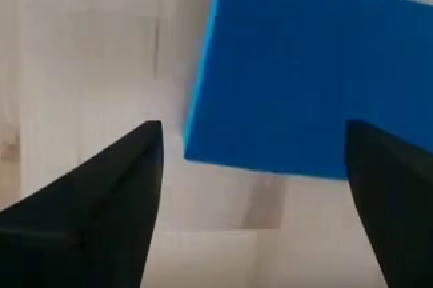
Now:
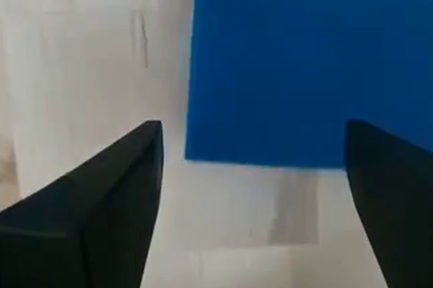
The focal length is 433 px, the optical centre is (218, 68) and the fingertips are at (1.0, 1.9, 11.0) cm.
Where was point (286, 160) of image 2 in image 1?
[274, 165]
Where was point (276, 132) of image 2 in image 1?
[265, 142]
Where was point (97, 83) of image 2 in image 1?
[109, 79]
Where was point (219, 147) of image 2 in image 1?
[216, 150]
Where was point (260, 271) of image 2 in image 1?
[230, 249]
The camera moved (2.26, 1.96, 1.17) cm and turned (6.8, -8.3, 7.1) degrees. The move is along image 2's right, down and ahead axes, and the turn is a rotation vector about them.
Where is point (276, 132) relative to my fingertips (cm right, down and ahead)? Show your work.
Match in image 1: (265, 142)
Lens distortion: small
Corrected for the turn = (265, 142) rotated by (-6.8, 8.3, -7.1) degrees = (345, 188)
Shift in x = 345 - 276 = 69 px
Pixels from centre = 345 - 218 = 127 px
Depth = (focal length * move right - pixels from centre * move ahead) / shift = (433 * 2.26 - 127 * 1.17) / 69 = (978.58 - 148.59) / 69 = 829.99 / 69 = 12.0 cm
Right of the camera = (x - centre x) * depth / focal length = (276 - 218) * 12.0 / 433 = 1.6 cm
Down from the camera = (y - centre y) * depth / focal length = (132 - 68) * 12.0 / 433 = 1.8 cm
From the fingertips = (right, down, depth) - fingertips = (1.6, 1.8, 12.0) - (1.0, 1.9, 11.0) = (0.6, -0.1, 1.0) cm
Would closing now pinch that exact spot? maybe
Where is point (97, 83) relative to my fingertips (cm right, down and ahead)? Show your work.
Match in image 1: (109, 79)
Lens distortion: small
Corrected for the turn = (109, 79) rotated by (-6.8, 8.3, -7.1) degrees = (178, 139)
Shift in x = 178 - 97 = 81 px
Pixels from centre = 178 - 218 = -40 px
Depth = (focal length * move right - pixels from centre * move ahead) / shift = (433 * 2.26 - (-40) * 1.17) / 81 = (978.58 - (-46.8)) / 81 = 1025.38 / 81 = 12.7 cm
Right of the camera = (x - centre x) * depth / focal length = (97 - 218) * 12.7 / 433 = -3.5 cm
Down from the camera = (y - centre y) * depth / focal length = (83 - 68) * 12.7 / 433 = 0.4 cm
From the fingertips = (right, down, depth) - fingertips = (-3.5, 0.4, 12.7) - (1.0, 1.9, 11.0) = (-4.5, -1.5, 1.7) cm
Would closing now pinch that exact spot? no
